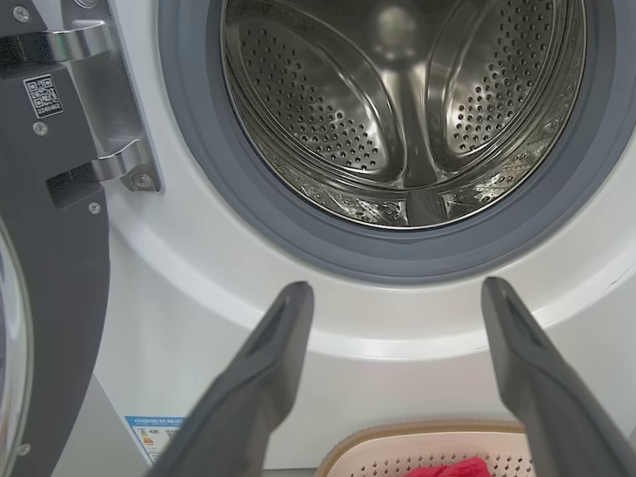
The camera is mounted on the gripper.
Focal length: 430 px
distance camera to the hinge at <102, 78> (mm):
304
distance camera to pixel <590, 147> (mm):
296
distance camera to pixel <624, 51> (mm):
252
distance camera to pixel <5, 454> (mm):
203
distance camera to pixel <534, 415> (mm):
67
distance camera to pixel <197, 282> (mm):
402
